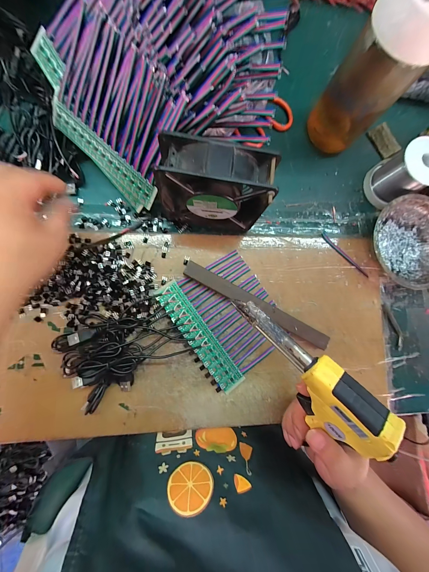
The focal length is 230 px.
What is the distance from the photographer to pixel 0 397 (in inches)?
10.81

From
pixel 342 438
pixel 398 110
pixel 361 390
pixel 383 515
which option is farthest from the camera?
pixel 398 110

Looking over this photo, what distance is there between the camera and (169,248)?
31.2cm

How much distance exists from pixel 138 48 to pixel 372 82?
0.259m

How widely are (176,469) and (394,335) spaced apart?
34.9 cm

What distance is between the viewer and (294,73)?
1.216ft

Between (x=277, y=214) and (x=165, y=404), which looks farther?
(x=277, y=214)

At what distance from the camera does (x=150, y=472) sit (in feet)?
0.791

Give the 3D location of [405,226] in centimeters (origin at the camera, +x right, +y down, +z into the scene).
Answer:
(29.6, -9.2, 35.1)

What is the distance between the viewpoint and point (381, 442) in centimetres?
18.0

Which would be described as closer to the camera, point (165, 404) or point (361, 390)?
point (361, 390)

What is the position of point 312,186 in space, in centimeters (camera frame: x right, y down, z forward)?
(15.2, -15.3, 35.1)

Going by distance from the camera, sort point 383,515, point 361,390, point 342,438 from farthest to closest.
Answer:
point 383,515 → point 342,438 → point 361,390

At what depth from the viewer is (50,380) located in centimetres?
28.3

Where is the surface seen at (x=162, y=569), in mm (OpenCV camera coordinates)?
(-40, 215, 172)

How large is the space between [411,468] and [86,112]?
1104 mm

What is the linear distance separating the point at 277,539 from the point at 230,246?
0.979 feet

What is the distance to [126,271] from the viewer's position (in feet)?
0.985

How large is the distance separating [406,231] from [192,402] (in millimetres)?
407

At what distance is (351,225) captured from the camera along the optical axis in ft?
1.147

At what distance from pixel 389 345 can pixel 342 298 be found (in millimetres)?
104

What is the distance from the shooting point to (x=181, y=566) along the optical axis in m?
0.174

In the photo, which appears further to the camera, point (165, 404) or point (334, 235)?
point (334, 235)
